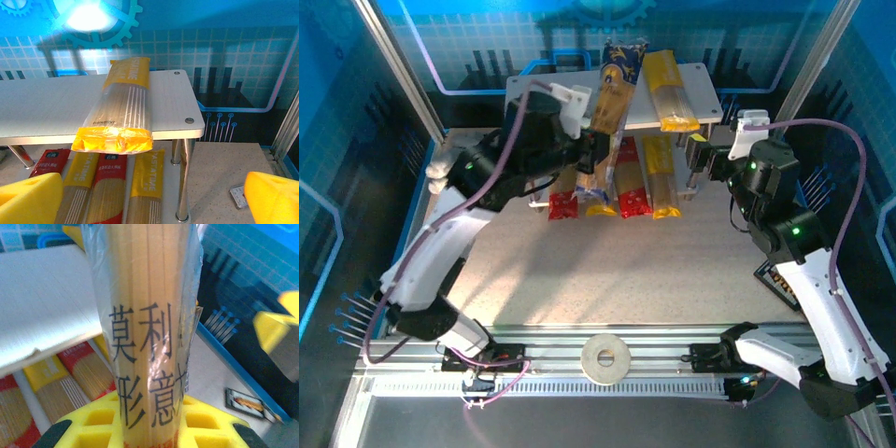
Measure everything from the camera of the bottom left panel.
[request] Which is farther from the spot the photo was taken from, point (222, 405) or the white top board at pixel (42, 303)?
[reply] point (222, 405)
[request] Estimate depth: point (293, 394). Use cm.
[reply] 62 cm
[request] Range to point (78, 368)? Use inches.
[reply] 18 in
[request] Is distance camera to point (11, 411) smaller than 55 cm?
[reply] yep
